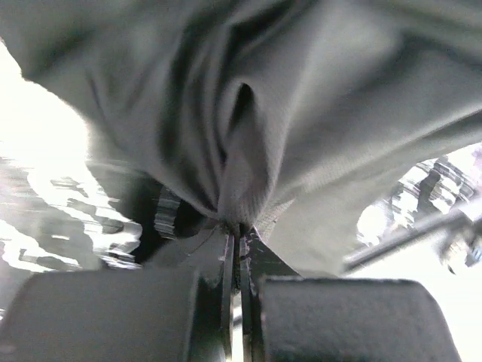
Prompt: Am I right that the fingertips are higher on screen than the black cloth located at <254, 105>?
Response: No.

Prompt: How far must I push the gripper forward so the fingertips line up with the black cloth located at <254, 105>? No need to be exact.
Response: The black cloth located at <254, 105> is 0.04 m ahead.

